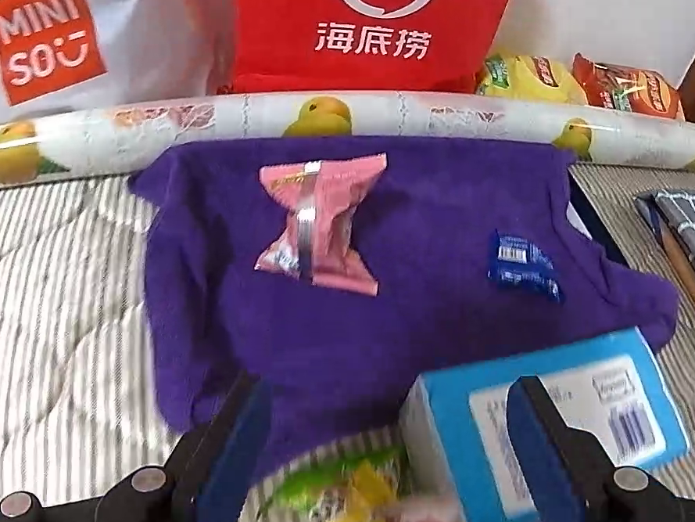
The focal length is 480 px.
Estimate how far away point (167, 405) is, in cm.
21.0
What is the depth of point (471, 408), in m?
0.223
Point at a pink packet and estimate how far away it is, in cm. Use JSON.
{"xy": [320, 193], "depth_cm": 28.7}
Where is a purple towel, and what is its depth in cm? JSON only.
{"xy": [342, 359], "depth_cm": 28.4}
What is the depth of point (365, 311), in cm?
30.8
